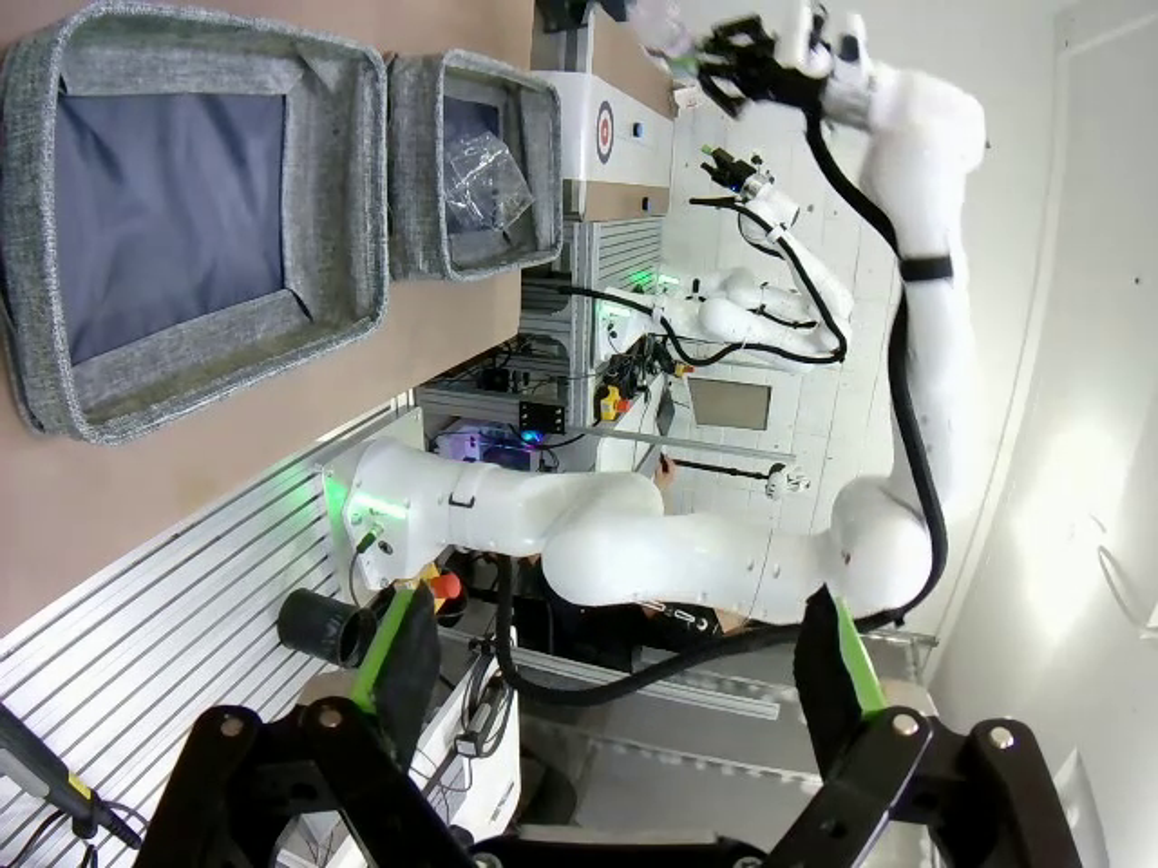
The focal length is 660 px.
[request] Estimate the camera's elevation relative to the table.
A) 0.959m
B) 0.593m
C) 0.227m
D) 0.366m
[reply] D
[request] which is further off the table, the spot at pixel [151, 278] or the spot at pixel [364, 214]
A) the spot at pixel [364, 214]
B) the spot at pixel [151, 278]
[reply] A
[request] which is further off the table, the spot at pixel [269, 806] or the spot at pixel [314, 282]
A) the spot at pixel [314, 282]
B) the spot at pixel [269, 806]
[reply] B
